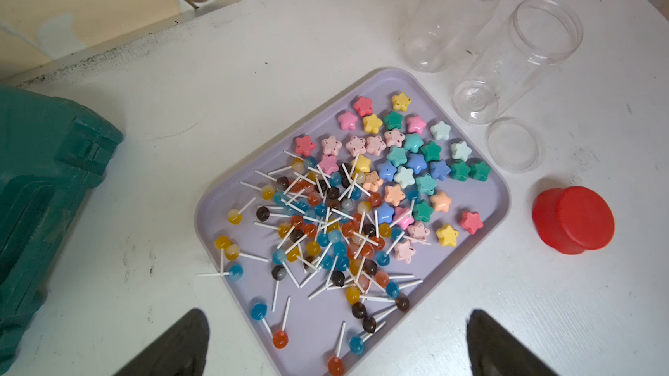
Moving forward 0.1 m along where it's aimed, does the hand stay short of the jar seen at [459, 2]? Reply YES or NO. YES
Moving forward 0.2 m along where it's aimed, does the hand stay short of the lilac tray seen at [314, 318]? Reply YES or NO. NO
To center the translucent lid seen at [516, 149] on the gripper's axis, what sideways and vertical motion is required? 0.224 m to the right and 0.032 m down
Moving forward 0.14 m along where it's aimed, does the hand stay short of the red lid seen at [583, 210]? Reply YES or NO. YES
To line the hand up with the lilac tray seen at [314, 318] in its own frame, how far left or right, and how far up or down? 0.024 m to the left and 0.151 m down
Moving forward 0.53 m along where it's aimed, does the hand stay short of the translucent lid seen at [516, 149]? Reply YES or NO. NO
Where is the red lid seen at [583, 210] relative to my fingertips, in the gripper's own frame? 0.264 m to the right, 0.069 m down and 0.172 m forward
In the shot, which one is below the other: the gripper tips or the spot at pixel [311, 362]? the spot at pixel [311, 362]
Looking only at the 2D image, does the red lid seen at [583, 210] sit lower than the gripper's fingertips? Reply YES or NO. NO
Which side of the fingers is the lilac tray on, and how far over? 0.024 m to the left
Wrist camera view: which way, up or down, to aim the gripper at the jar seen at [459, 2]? up
